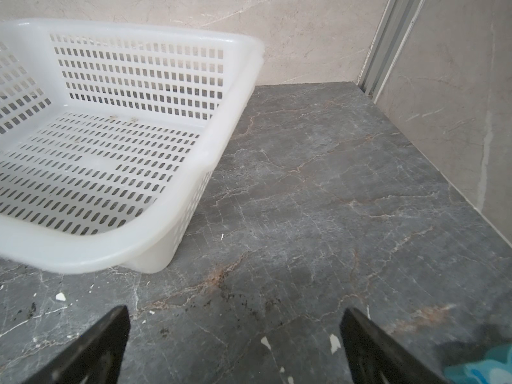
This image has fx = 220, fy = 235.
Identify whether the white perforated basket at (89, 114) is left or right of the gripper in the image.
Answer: left
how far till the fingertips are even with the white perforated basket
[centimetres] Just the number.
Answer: 27.1
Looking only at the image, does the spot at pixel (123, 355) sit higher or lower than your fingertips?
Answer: lower
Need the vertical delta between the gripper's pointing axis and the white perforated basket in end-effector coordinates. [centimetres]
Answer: up by 4.3
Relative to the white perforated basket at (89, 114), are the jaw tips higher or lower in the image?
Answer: lower
